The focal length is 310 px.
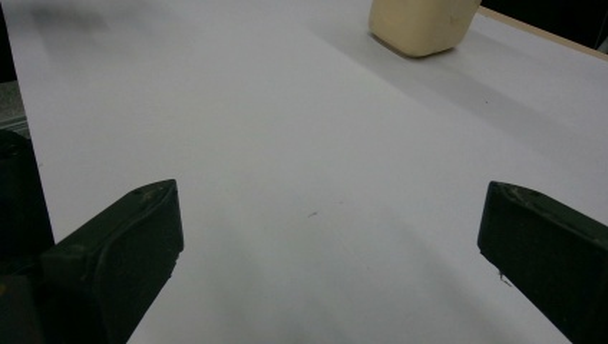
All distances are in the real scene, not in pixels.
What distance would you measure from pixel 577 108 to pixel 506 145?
10.0 cm

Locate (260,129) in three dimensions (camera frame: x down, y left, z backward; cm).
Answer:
(-3.0, 3.1, -22.3)

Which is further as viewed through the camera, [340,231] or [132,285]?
[340,231]

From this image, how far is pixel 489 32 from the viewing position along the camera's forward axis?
0.365 metres

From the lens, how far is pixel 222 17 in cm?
35.2

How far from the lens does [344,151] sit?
21.3 centimetres

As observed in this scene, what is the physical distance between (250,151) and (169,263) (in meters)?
0.131

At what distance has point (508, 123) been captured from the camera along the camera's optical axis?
0.802 ft

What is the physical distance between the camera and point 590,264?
0.200 feet

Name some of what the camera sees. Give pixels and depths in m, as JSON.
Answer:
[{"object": "cup", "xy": [422, 26], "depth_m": 0.281}]

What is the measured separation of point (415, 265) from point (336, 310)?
48 mm

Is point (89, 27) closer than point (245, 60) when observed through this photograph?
No

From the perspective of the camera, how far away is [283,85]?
26.5cm

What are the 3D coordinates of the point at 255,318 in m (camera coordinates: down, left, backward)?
(0.065, 0.021, -0.136)

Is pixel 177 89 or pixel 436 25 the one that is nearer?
pixel 177 89

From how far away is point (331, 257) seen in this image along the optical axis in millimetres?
159

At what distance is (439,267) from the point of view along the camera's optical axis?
158 millimetres

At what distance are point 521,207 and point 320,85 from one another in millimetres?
213
